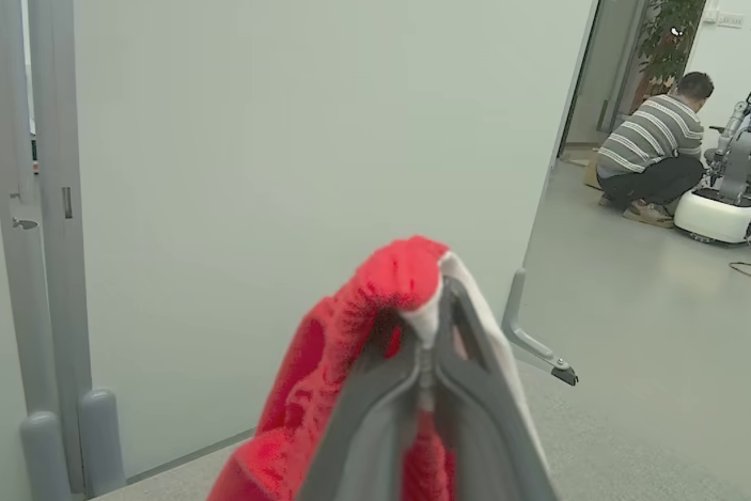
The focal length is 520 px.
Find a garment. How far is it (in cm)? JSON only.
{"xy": [657, 135], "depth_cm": 256.9}
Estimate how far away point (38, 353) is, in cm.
52.5
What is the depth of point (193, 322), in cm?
65.5
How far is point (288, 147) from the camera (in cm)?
67.3
